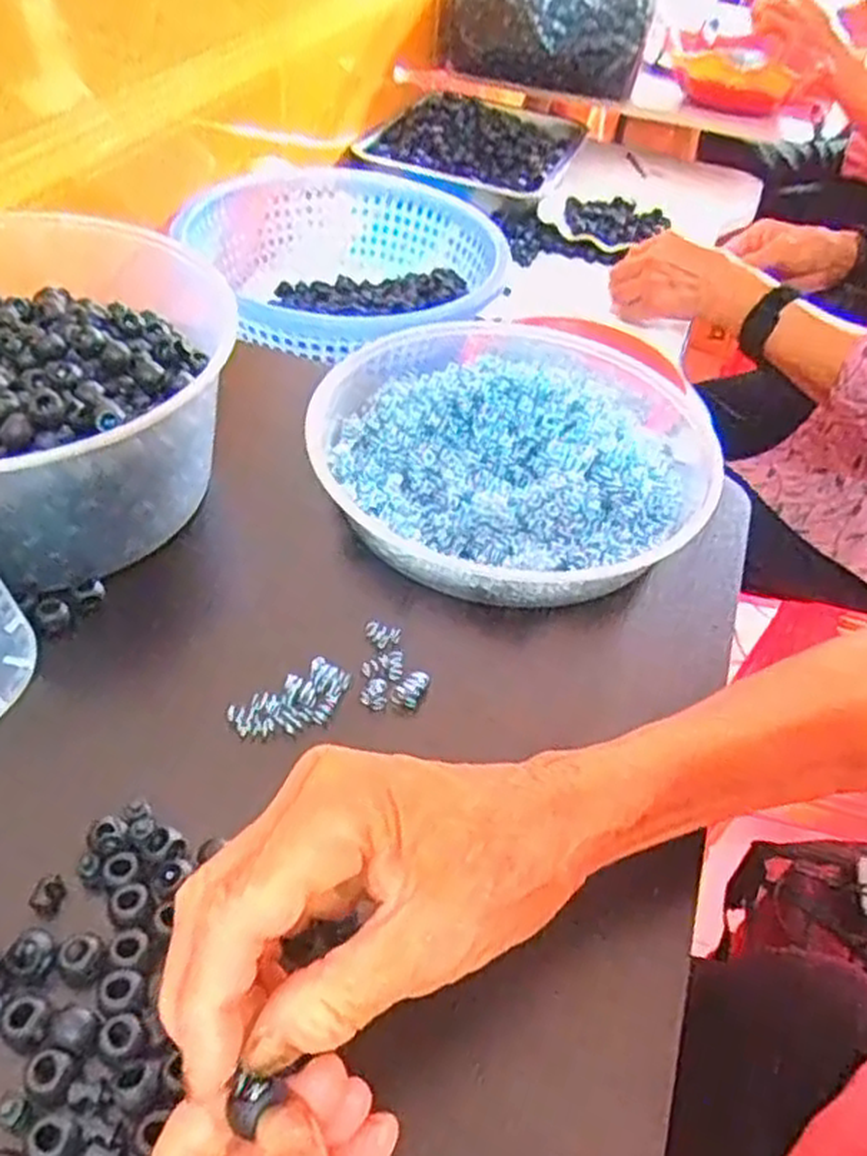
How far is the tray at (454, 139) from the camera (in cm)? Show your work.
Opposite edges: (367, 134), (558, 178)
Actual span ≈ 24.4 cm
Span in the image = √((558 − 367)² + (178 − 134)²) = 196 px
Focal length ≈ 810 px
Distance from the camera = focal length × actual span ÷ span in the image = 810 × 24.4 ÷ 196 = 100.8 cm
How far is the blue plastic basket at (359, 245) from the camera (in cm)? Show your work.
Opposite edges: (239, 331), (508, 243)
Actual span ≈ 24.6 cm
Span in the image = √((508 − 239)² + (331 − 243)²) = 283 px
Distance from the camera = focal length × actual span ÷ span in the image = 810 × 24.6 ÷ 283 = 70.4 cm
